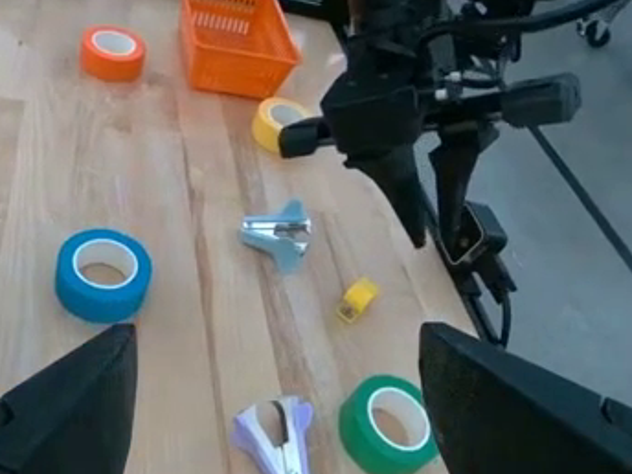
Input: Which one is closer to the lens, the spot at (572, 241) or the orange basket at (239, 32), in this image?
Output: orange basket at (239, 32)
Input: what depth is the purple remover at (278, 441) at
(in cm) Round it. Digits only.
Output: 35
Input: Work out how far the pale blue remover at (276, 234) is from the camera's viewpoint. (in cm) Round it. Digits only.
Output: 47
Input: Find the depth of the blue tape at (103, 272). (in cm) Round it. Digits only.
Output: 38
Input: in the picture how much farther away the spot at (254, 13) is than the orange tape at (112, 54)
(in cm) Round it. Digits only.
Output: 14
